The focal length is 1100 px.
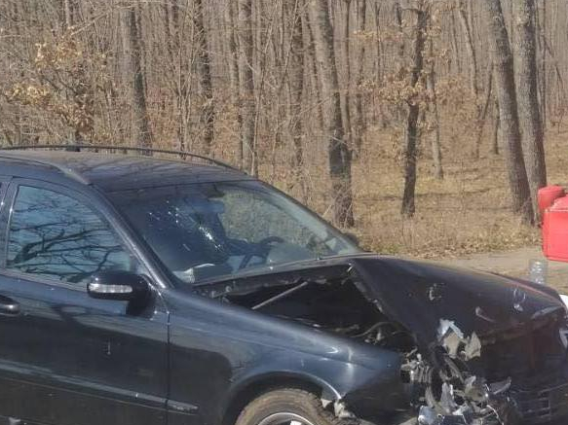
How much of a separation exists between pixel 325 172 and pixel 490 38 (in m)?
3.73

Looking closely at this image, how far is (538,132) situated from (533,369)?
40.3ft

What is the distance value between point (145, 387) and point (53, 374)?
0.57 m

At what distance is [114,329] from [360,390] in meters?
1.35

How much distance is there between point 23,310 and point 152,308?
79cm

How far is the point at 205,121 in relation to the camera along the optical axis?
13987mm

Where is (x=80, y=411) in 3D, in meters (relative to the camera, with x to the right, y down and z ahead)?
(-1.01, 1.00, 5.56)

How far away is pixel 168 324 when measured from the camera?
528 centimetres

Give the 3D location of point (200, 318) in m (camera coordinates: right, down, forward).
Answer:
(-0.39, 0.50, 5.21)

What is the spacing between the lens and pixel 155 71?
1419 centimetres

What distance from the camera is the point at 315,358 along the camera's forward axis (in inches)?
192

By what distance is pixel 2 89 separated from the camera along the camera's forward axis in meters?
14.0

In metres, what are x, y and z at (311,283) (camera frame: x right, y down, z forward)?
(0.14, 0.36, 5.59)

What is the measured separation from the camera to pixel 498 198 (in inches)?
876

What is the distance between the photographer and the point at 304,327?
5.04 meters

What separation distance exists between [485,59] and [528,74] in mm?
23388

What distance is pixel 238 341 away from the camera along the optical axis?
5084mm

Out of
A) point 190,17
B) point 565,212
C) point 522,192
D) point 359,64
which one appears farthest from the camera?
point 359,64

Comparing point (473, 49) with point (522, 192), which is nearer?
point (522, 192)

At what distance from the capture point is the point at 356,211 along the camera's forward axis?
18.0m

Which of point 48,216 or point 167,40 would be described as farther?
point 167,40

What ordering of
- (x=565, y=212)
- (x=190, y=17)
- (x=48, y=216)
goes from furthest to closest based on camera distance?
1. (x=190, y=17)
2. (x=565, y=212)
3. (x=48, y=216)

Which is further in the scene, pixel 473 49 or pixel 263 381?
pixel 473 49
